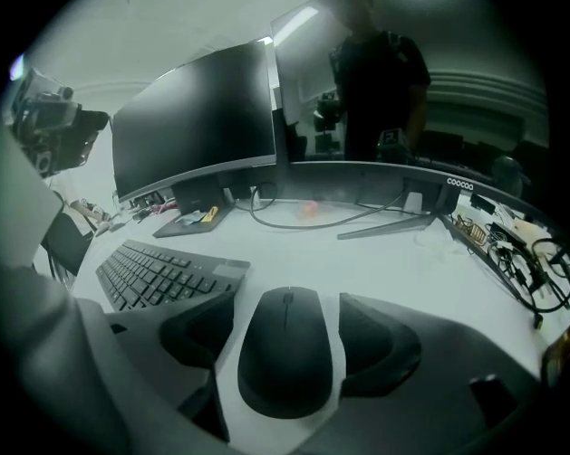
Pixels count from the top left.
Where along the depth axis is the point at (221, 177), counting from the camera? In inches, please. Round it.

17 in

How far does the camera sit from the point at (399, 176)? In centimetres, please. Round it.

17 cm

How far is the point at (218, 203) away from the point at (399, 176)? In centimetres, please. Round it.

44 cm

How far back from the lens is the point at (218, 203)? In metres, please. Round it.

0.39 m

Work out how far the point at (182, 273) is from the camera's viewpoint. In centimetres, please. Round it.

15 cm

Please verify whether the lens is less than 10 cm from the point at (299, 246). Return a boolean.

false

